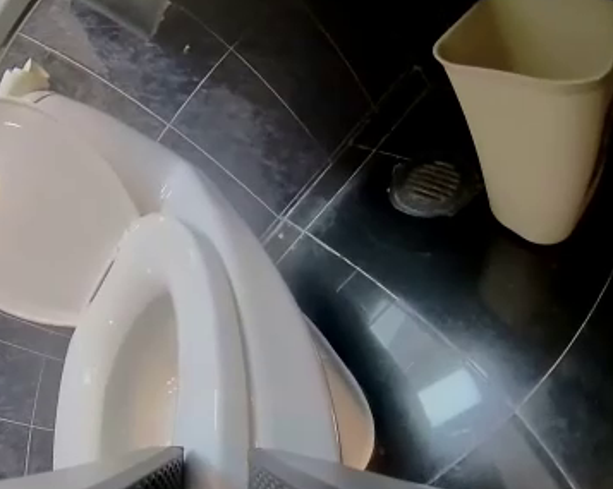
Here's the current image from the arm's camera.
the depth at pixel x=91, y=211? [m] 0.298 m
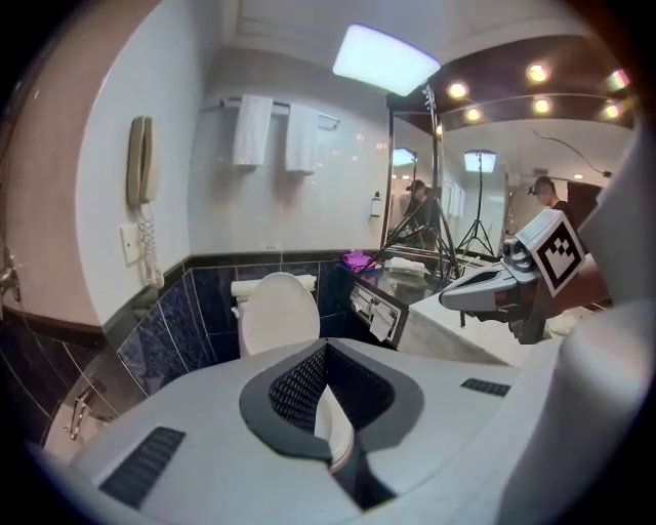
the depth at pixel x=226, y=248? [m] 0.685 m
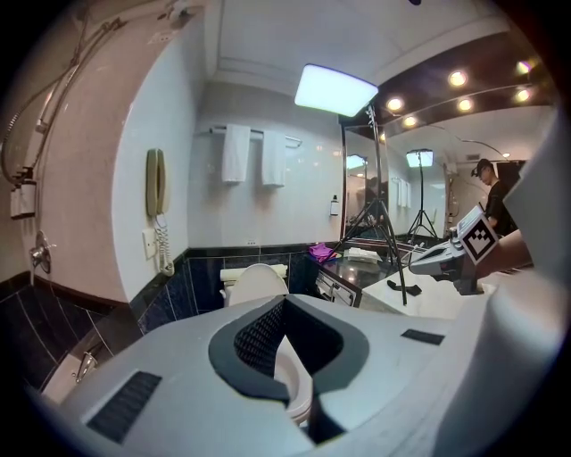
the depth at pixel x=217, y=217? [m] 0.783 m
